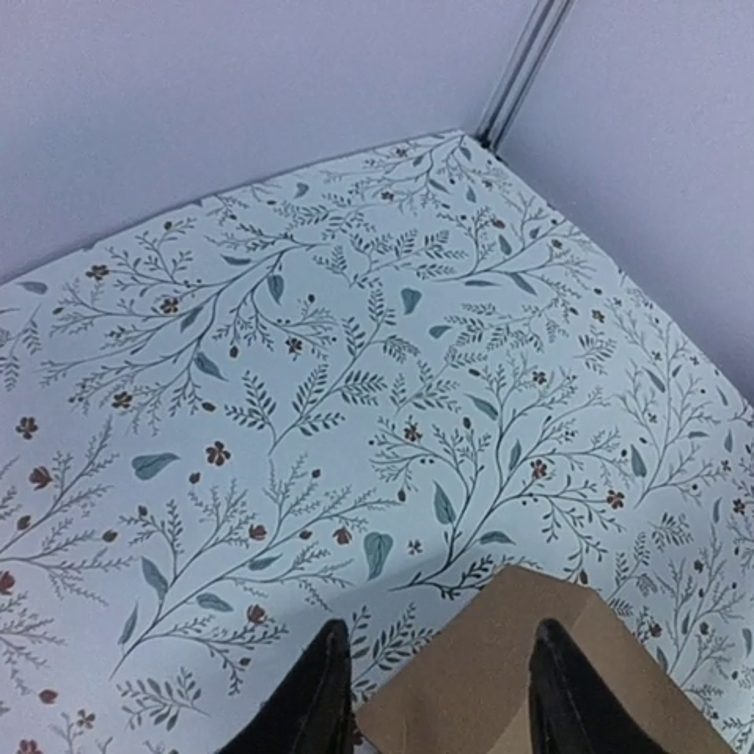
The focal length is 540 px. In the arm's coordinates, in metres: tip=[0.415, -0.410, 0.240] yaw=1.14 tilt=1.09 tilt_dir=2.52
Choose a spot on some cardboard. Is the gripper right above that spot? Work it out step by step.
Cardboard: at (454, 699)
Spot straight below the gripper: (303, 678)
Gap right in the picture ≈ 0.058 m
Gap up in the picture ≈ -0.009 m
Picture right, in the arm's axes = (cos(yaw), sin(yaw)) = (cos(1.14), sin(1.14)) = (0.418, 0.909)
Picture up, in the arm's axes = (-sin(yaw), cos(yaw)) = (-0.909, 0.418)
Move = gap right · picture right + gap up · picture up = 0.058 · (0.418, 0.909) + (-0.009) · (-0.909, 0.418) = (0.032, 0.049) m
Goal = tip + move = (0.415, -0.410) + (0.032, 0.049) = (0.447, -0.361) m
Length of the move = √(0.032² + 0.049²) = 0.059 m
Lined up (within 0.02 m)? 0.059 ≥ 0.02, so no
